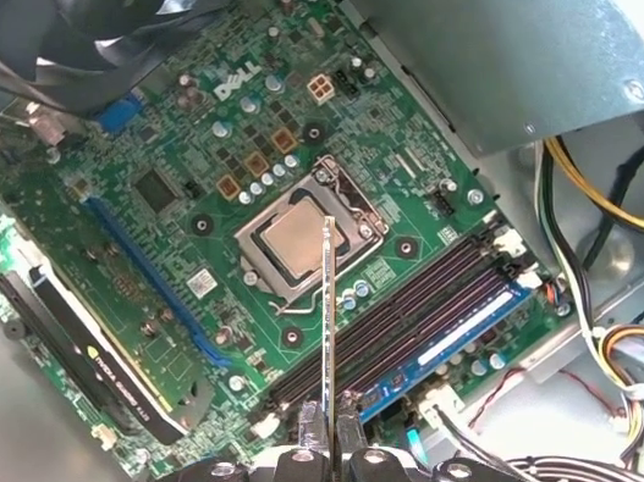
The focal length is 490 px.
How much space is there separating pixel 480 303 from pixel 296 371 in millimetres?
100

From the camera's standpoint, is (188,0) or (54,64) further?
(188,0)

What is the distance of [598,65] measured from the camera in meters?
0.126

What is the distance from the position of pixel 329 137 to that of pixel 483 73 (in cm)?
8.7

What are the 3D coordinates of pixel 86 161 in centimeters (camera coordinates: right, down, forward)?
(-12.5, -4.2, 25.0)

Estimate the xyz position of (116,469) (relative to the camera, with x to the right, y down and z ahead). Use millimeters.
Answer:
(-113, 125, 260)

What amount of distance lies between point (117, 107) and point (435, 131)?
0.525 ft

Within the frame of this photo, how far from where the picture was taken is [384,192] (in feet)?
0.824

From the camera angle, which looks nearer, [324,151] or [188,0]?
[188,0]

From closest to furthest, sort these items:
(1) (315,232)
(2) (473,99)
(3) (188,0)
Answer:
(3) (188,0) → (2) (473,99) → (1) (315,232)

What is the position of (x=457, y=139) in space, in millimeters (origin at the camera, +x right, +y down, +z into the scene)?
(72, -54, 259)

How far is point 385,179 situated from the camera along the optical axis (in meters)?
0.251

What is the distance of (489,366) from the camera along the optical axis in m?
0.254

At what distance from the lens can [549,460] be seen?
21.6 cm

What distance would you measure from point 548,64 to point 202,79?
0.168 meters

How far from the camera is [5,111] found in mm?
210

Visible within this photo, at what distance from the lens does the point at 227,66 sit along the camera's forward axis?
24.7 centimetres

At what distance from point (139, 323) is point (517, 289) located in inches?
6.87

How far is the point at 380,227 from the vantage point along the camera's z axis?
0.248 meters

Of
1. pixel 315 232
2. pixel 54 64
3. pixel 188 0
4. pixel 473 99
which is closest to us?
pixel 54 64

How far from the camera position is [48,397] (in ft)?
0.833

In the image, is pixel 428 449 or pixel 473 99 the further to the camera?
pixel 428 449

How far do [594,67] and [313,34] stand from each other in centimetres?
15.2
